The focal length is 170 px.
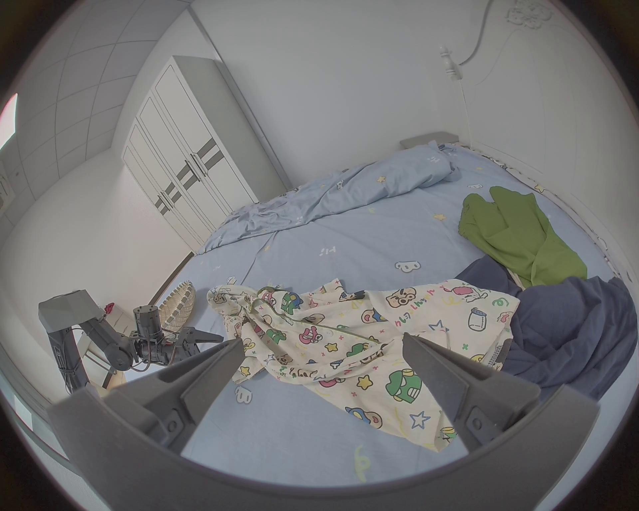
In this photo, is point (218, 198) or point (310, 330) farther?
point (218, 198)

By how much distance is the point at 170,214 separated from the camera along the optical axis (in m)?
1.687

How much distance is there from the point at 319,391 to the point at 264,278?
38.3 centimetres

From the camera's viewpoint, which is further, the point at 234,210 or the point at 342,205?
the point at 234,210

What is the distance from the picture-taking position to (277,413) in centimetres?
22.2

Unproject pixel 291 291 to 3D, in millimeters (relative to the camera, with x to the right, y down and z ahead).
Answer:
(-71, 90, 437)

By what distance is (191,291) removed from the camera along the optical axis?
1.841ft

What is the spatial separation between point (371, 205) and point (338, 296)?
0.402 meters

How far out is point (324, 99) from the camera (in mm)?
1116

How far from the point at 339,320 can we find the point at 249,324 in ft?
0.708

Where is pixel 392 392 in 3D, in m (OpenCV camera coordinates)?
(0.098, 0.183, 0.183)

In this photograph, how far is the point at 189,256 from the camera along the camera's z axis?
10.431ft

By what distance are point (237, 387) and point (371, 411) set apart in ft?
0.887

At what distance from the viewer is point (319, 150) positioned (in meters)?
1.437

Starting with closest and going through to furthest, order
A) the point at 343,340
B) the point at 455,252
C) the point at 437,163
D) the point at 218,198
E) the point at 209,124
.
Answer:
the point at 343,340 < the point at 455,252 < the point at 437,163 < the point at 209,124 < the point at 218,198

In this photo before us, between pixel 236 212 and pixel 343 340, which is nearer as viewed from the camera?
pixel 343 340

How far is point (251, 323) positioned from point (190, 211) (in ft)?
6.074

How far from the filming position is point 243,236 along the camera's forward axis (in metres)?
0.897

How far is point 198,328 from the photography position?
47.7 cm

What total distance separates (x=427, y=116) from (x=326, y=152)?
0.932 meters

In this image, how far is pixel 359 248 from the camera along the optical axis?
0.448m

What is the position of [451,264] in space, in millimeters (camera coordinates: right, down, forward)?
(265, 17, 291)

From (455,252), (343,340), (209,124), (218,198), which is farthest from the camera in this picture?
(218,198)
